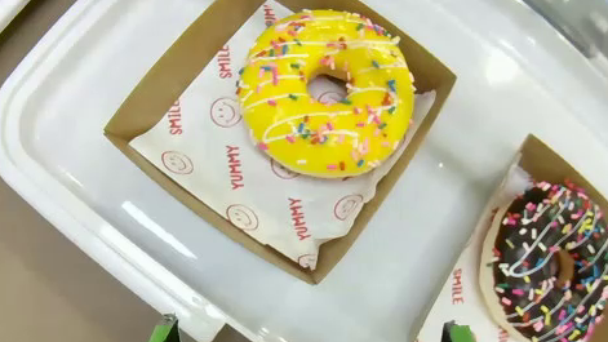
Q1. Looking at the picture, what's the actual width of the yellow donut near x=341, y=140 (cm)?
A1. Approx. 9.2 centimeters.

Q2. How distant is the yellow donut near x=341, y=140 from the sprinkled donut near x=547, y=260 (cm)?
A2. Approx. 12.8 centimeters.

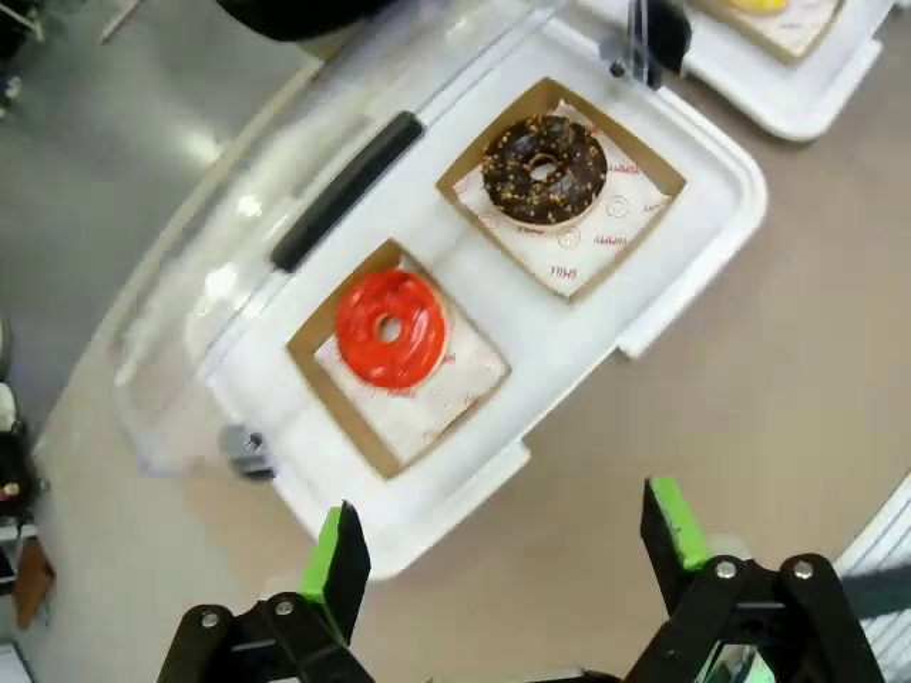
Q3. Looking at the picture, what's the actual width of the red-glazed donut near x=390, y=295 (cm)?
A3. Approx. 8.2 centimeters.

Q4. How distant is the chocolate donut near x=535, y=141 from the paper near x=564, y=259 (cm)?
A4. Approx. 9.5 centimeters.

